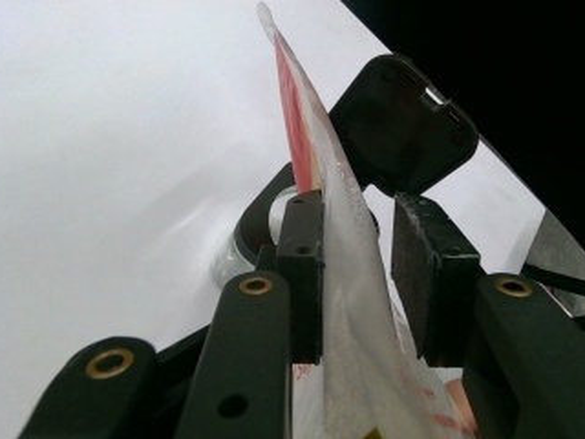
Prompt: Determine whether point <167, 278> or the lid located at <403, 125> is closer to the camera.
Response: lid located at <403, 125>

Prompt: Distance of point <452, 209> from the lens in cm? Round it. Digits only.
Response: 39

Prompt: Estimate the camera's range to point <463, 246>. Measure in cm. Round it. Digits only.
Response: 8

